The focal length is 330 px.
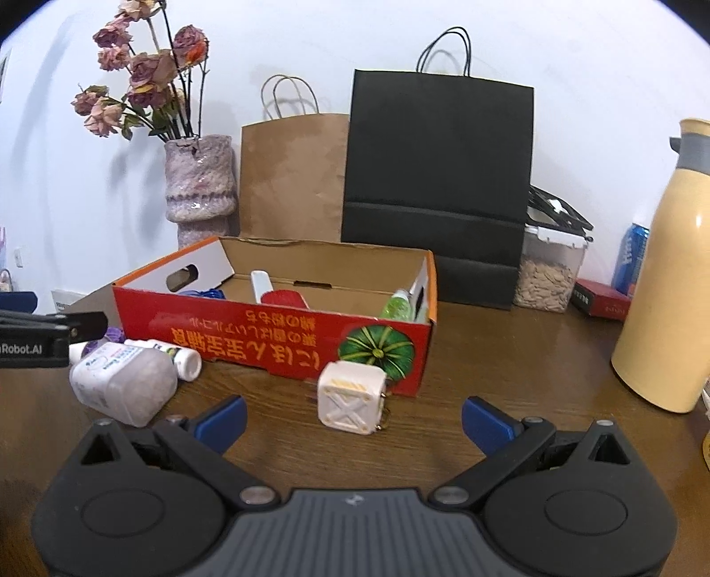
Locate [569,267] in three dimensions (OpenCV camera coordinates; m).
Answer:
(0.321, -0.080, 0.416)

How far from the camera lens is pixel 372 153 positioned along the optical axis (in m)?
0.413

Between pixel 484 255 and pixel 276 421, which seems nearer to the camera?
pixel 276 421

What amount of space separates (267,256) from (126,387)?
33.0 cm

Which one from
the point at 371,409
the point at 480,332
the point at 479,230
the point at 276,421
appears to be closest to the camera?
the point at 371,409

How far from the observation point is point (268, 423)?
0.775 feet

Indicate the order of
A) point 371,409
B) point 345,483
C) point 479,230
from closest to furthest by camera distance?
point 345,483
point 371,409
point 479,230

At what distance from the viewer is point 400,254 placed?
17.60 inches

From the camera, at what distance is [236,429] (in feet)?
0.386

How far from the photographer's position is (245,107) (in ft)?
1.672

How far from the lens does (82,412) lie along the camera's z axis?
0.688 feet

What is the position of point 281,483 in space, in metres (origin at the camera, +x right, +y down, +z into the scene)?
(-0.048, 0.103, 0.188)

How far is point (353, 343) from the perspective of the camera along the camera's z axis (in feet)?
0.836

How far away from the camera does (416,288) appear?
1.436 feet

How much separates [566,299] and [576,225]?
117 mm

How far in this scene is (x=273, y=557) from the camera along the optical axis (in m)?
0.040

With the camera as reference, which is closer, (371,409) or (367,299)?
(371,409)

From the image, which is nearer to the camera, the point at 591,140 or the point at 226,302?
the point at 226,302

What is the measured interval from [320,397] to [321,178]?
0.374 meters

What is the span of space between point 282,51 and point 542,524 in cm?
69.1

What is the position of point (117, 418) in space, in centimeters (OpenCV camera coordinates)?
(-18.7, 7.7, 20.1)

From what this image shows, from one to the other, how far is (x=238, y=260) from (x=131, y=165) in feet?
1.568

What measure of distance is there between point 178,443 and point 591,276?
0.675 meters
